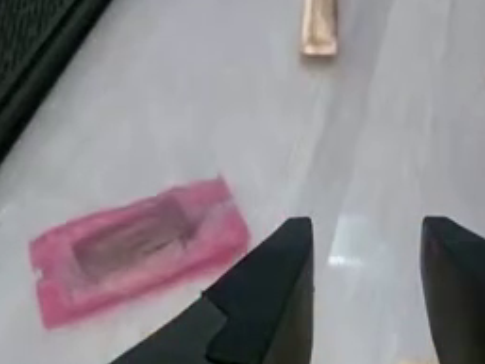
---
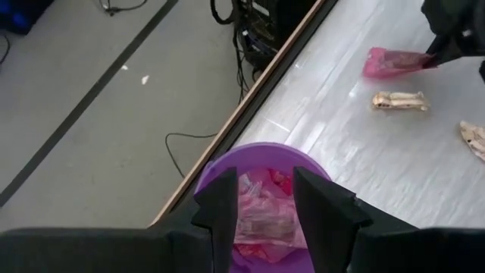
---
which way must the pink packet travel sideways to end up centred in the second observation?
Left.
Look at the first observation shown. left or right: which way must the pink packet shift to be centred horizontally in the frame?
Right.
